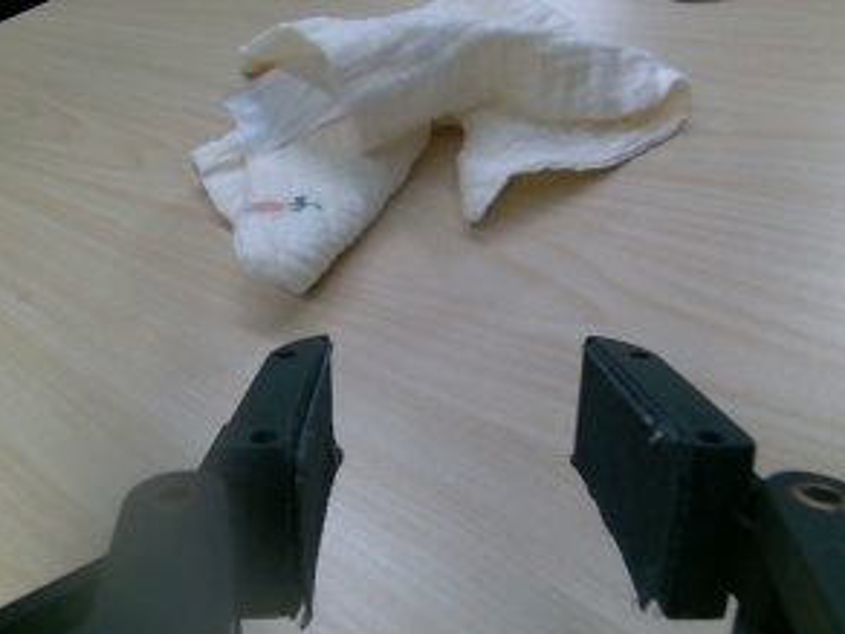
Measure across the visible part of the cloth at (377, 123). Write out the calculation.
Physical size ≈ 16.6 cm
Edges: (208, 192), (589, 37)
Apparent size = √((589 - 208)² + (192 - 37)²) = 411 px
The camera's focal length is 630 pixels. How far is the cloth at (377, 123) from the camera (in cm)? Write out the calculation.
Distance = focal length · physical size / apparent size = 630 · 16.6 / 411 = 25.4 cm
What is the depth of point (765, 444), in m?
0.15
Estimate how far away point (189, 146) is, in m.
0.32
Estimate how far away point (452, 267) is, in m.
0.22
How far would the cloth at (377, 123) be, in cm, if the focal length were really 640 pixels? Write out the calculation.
Distance = focal length · physical size / apparent size = 640 · 16.6 / 411 = 25.8 cm
